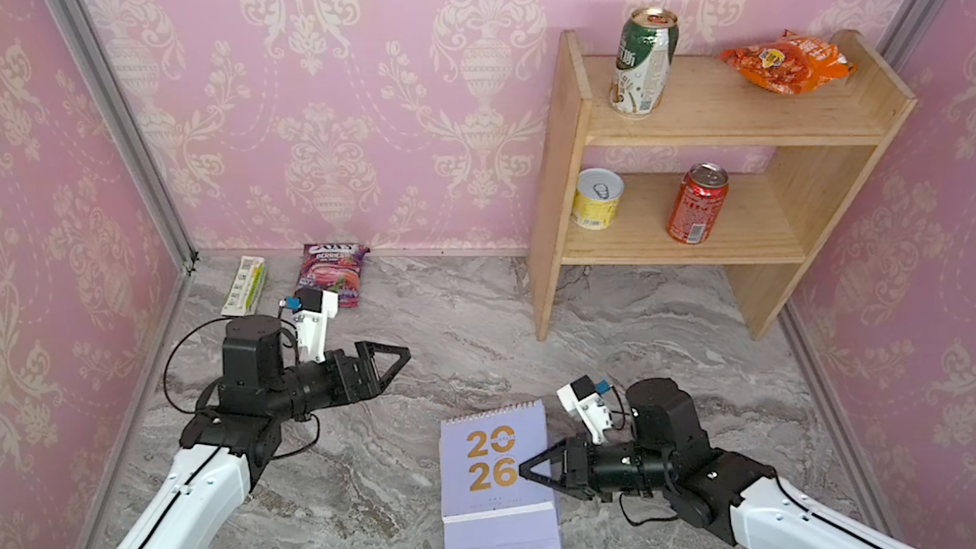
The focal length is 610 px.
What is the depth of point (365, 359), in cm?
70.2
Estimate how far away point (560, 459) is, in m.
0.772
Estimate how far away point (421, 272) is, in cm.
120.5
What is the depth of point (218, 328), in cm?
111.4
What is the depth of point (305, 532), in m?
0.885
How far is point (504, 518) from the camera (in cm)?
76.3
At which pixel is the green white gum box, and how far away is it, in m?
(242, 298), 1.104 m
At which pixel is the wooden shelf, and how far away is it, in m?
(643, 238), 0.956 m
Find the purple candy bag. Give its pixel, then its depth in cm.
(343, 277), 114.7 cm
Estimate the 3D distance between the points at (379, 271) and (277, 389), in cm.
56.0
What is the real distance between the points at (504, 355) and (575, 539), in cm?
33.2
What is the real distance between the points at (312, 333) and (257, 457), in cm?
17.9
